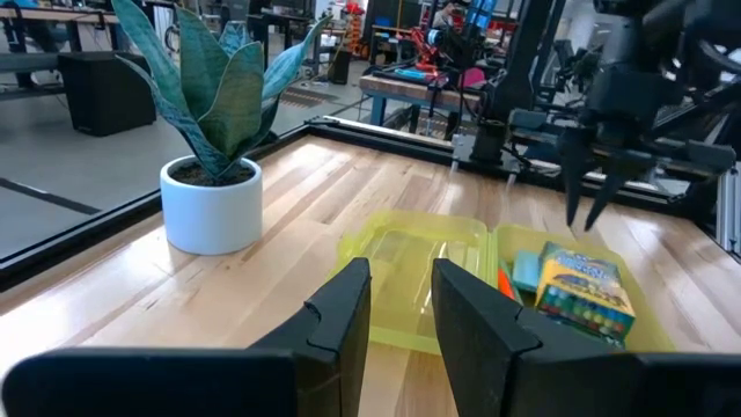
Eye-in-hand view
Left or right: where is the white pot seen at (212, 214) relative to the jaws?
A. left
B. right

A.

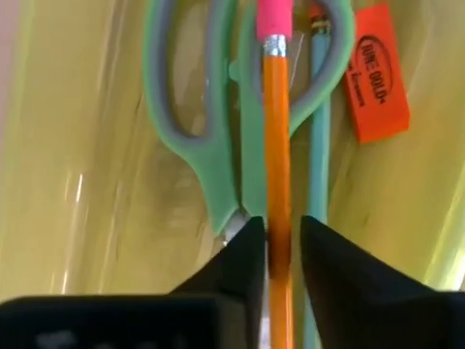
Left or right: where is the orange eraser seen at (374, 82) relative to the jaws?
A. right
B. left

A.

